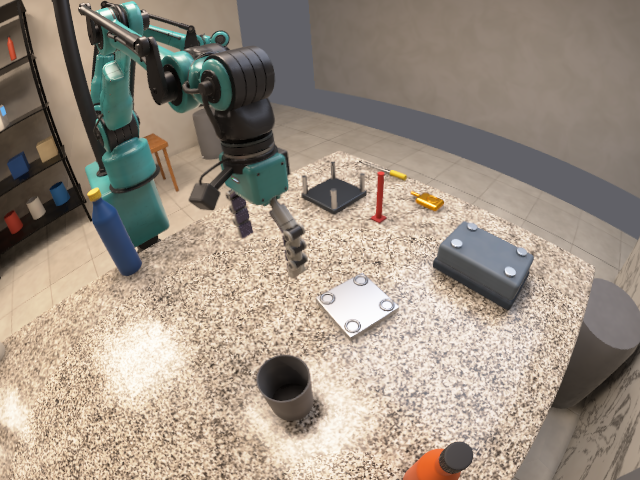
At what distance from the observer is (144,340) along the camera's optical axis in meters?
0.631

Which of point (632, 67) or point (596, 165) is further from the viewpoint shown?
point (596, 165)

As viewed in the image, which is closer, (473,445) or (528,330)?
(473,445)

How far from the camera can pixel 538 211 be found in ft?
7.574

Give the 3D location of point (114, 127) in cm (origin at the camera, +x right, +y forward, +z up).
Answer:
(-53.0, 68.5, 29.0)

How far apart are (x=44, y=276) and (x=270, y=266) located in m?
2.571

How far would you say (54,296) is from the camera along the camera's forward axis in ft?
6.152

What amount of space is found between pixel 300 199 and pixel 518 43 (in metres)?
3.616

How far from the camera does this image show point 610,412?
30.47 inches

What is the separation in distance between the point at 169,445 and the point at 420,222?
824 mm

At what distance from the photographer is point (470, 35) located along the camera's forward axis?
10.303 ft

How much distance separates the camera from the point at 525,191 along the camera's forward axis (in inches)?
100.48

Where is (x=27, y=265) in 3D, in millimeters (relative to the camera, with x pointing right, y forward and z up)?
(-2769, 2178, -241)

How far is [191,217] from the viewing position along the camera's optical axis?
252.6cm

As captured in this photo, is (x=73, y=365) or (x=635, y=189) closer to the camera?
(x=73, y=365)

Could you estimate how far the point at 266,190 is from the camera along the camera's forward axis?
14.49 inches

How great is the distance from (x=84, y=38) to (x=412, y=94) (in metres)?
4.256

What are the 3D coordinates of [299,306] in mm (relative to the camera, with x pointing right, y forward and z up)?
(-45, 695, -145)

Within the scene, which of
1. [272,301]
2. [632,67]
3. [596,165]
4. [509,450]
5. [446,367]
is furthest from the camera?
[596,165]

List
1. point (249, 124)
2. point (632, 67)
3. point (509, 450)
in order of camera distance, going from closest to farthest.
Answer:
point (249, 124) < point (509, 450) < point (632, 67)

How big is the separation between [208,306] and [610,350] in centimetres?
136.4

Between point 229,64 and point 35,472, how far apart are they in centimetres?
81.5

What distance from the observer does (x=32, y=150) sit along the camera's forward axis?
233.5 cm
